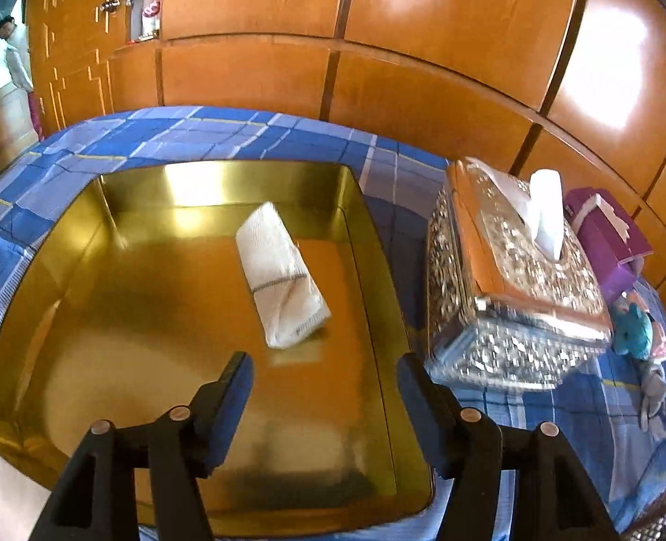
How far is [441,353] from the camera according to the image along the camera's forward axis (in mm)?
157

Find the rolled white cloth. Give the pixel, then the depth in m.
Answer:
(282, 277), 0.195 m

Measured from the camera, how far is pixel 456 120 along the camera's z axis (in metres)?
0.424

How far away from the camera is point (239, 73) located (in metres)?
0.429

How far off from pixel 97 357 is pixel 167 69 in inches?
23.26

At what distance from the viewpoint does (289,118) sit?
45.0 cm

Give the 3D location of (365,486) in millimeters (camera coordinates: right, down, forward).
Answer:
(20, 126, 133)

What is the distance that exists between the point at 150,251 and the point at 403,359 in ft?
0.759

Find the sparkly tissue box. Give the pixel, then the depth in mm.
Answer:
(513, 282), 124 mm

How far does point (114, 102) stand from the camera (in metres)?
0.484

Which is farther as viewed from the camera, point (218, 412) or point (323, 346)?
point (323, 346)

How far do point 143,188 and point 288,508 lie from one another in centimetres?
30.1

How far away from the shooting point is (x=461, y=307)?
0.137m

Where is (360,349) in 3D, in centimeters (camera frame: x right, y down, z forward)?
(1.9, 5.5, 19.4)

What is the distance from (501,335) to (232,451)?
16.2 centimetres

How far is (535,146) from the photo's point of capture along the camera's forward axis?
0.406 m

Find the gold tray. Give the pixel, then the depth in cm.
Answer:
(375,254), 19.4 cm

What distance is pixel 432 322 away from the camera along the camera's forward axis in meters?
0.180

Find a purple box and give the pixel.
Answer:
(605,231)

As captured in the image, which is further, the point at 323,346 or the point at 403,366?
the point at 323,346

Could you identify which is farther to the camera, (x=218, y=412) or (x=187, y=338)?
(x=187, y=338)
